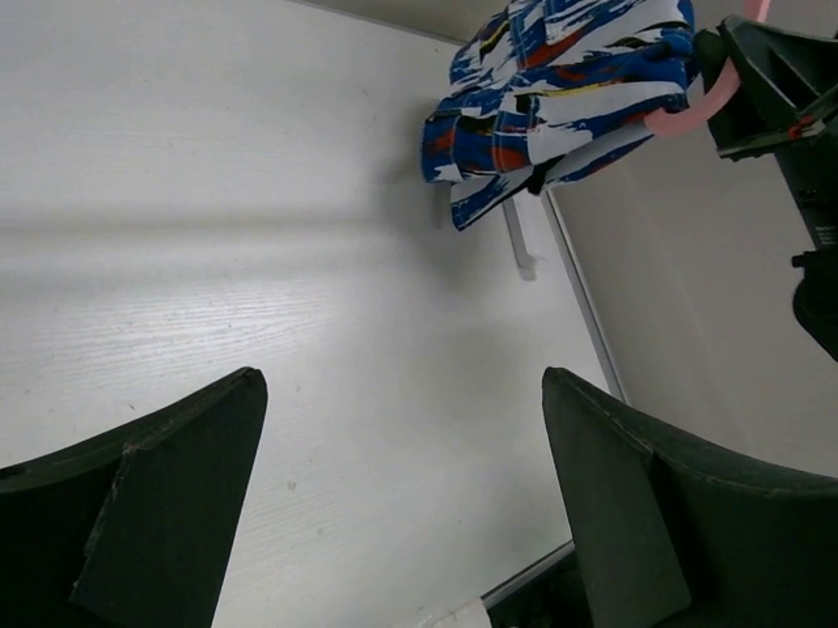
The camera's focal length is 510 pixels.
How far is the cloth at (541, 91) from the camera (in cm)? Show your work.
Real span ≈ 24.8 cm
Edge pixels: (423, 141), (692, 28)
Apparent span = √((692 - 423)² + (141 - 28)²) = 292 px
Depth = focal length × real span / apparent span = 510 × 24.8 / 292 = 43.3 cm
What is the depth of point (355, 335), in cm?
51.3
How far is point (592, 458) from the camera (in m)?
0.108
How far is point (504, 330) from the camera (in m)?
0.636
